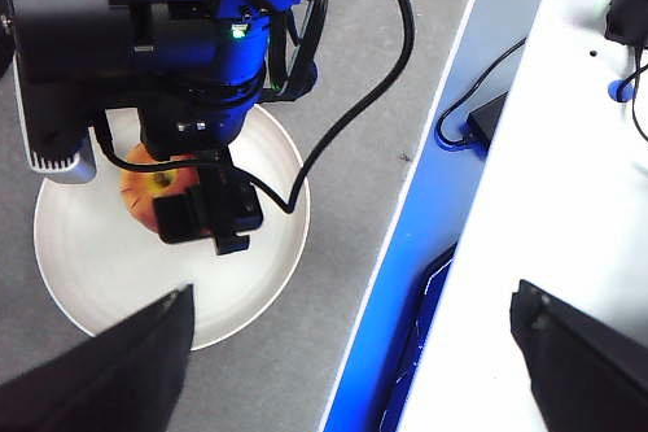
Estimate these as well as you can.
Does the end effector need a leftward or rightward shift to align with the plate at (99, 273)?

left

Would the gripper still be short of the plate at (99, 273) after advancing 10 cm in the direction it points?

yes

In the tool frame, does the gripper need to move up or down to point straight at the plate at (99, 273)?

down

